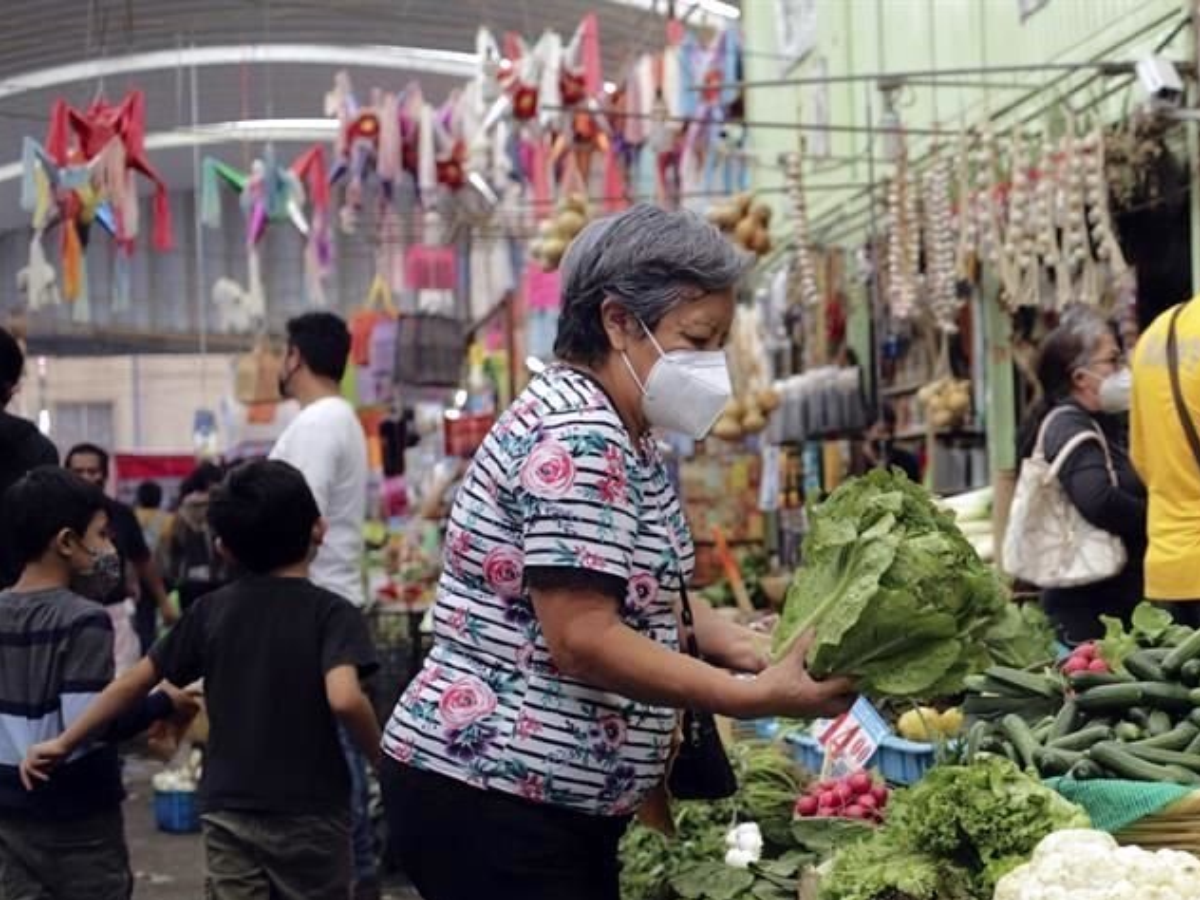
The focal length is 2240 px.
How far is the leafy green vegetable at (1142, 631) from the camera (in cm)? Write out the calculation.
Opposite edges: (1101, 657), (1169, 613)
Physical size ≈ 19.3 cm
Size in pixels = √((1169 - 1101)² + (657 - 613)²) = 81 px
Distance = focal length × physical size / size in pixels = 2240 × 19.3 / 81 = 533.7 cm
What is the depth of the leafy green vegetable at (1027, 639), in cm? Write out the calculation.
Opposite edges: (985, 644), (1058, 644)
Physical size ≈ 17.3 cm
Size in pixels = 1058 - 985 = 73 px
Distance = focal length × physical size / size in pixels = 2240 × 17.3 / 73 = 530.8 cm
